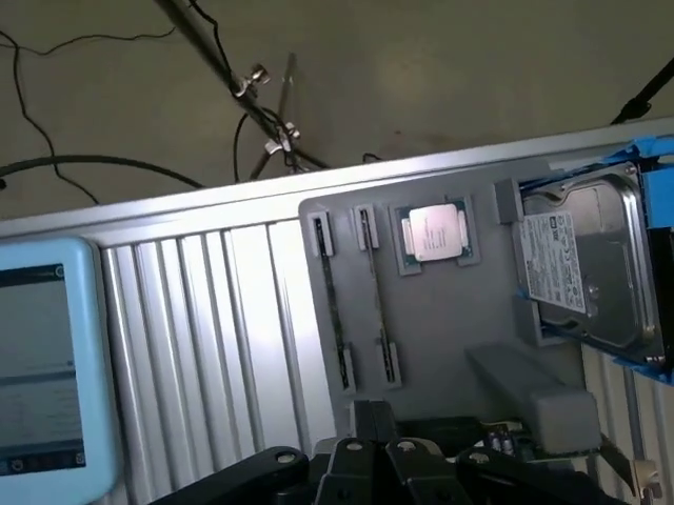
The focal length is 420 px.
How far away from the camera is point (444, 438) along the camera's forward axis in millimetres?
281

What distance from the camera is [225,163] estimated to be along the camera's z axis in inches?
47.13

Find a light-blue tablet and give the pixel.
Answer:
(42, 369)

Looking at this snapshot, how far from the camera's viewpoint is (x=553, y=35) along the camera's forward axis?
1.180 m

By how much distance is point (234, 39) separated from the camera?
1.203 meters

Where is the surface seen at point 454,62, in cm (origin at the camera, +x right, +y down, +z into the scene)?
(34.1, -56.3, 118.9)

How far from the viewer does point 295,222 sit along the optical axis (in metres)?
0.350

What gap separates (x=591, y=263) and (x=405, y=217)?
0.458ft

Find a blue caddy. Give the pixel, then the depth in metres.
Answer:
(591, 274), 0.230 metres

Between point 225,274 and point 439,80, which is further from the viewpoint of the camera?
point 439,80

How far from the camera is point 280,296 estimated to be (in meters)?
0.352

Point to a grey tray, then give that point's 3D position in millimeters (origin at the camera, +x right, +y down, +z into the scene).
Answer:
[462,316], at (105, 49, 342)

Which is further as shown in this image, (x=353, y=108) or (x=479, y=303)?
(x=353, y=108)

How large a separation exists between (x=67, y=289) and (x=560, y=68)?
1.339 m

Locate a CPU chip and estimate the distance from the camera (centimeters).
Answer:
[434, 235], 32.8 centimeters

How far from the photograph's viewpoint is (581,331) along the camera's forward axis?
25.3 centimetres

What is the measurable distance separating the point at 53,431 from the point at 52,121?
1217mm

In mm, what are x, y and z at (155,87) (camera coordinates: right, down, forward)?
(-532, -499, 1210)

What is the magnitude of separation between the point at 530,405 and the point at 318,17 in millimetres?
1263

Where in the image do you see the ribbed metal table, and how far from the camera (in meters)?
(211, 347), 0.353 meters

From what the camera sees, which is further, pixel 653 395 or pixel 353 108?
pixel 353 108

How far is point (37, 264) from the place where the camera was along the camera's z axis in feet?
1.053
